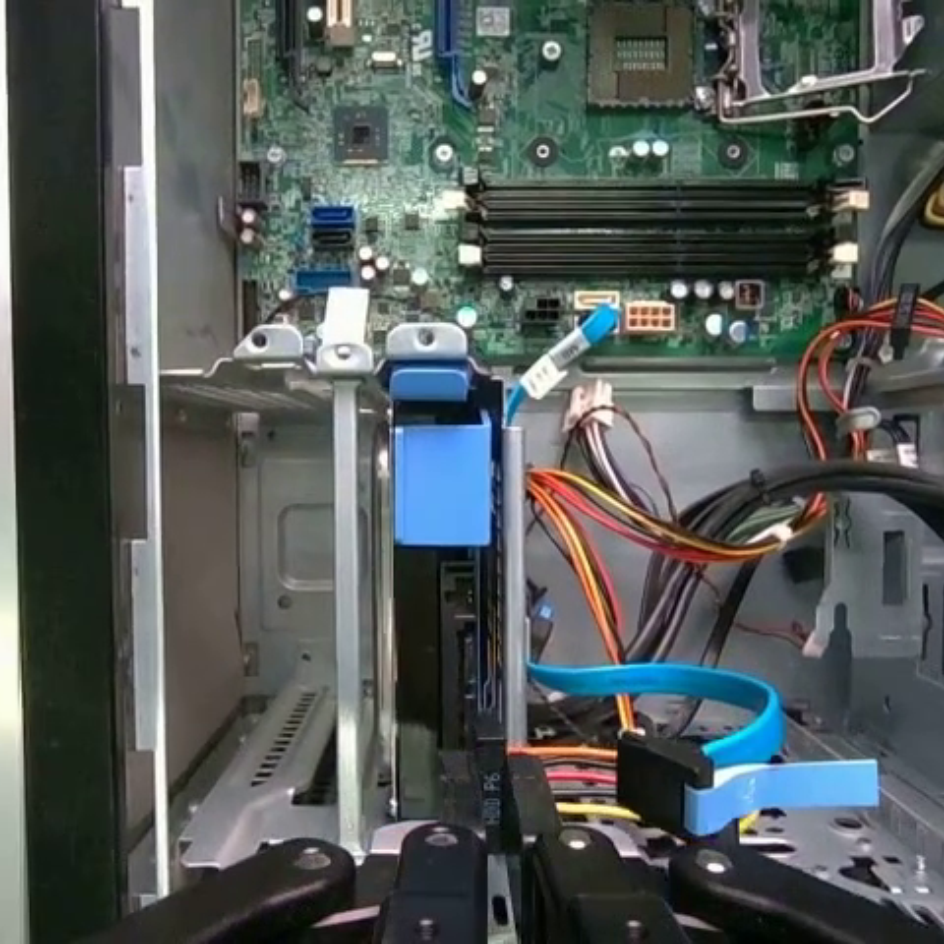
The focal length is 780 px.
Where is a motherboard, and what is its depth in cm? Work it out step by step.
Pixel: (508, 166)
Opposite edges: (236, 181), (838, 181)
Size in the image = 838 − 236 = 602 px
Physical size ≈ 22.8 cm
Distance = focal length × physical size ÷ size in the image = 780 × 22.8 ÷ 602 = 29.5 cm
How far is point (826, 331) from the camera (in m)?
0.286
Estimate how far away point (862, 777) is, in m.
0.130
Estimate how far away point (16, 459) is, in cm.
15.4
